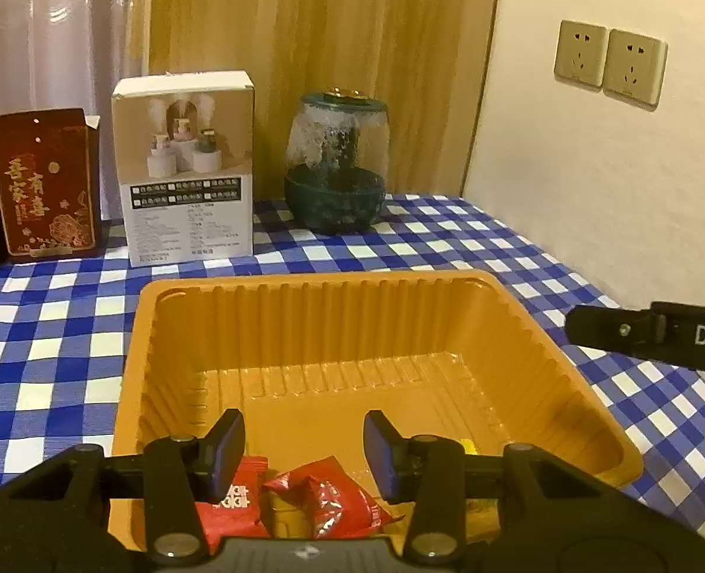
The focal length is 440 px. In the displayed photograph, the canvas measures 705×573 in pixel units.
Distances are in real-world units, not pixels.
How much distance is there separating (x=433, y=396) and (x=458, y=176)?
0.509 m

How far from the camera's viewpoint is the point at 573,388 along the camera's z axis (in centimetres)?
25.0

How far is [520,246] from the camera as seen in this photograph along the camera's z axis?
0.598 meters

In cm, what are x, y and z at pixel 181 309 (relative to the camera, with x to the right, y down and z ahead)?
(-11.7, 1.5, 28.6)

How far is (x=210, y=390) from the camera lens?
0.954 ft

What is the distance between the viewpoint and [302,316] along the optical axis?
31.7cm

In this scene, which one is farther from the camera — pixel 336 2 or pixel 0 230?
pixel 336 2

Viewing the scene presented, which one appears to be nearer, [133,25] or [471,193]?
[471,193]

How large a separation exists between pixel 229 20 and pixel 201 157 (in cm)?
20.9

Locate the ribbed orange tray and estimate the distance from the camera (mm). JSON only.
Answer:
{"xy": [365, 317], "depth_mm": 331}

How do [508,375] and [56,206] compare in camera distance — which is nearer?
[508,375]

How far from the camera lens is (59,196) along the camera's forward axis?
0.369m

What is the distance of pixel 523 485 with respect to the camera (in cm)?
7.5

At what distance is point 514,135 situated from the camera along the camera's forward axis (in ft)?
2.045

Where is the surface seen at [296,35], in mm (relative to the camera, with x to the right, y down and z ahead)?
(-64, -322, 493)

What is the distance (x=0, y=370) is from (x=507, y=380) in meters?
0.390

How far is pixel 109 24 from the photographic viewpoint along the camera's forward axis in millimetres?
968
